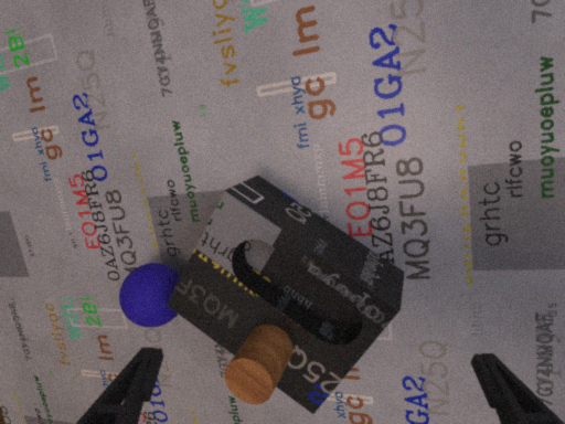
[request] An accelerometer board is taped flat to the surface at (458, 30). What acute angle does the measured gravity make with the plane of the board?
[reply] About 90°.
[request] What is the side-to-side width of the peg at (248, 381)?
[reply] About 0.9 inches.
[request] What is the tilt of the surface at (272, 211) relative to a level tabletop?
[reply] About 90°.
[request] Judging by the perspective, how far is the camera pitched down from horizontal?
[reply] About 66°.
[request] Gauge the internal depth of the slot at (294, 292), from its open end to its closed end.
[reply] About 0.6 inches.
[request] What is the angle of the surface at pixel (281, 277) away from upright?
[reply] About 90°.
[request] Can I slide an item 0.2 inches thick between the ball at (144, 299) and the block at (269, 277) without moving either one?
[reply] Yep.
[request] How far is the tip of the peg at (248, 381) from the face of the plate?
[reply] About 1.1 inches.
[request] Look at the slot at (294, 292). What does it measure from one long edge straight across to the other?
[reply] About 1.1 inches.
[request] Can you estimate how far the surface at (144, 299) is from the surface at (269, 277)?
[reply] About 3.1 inches.
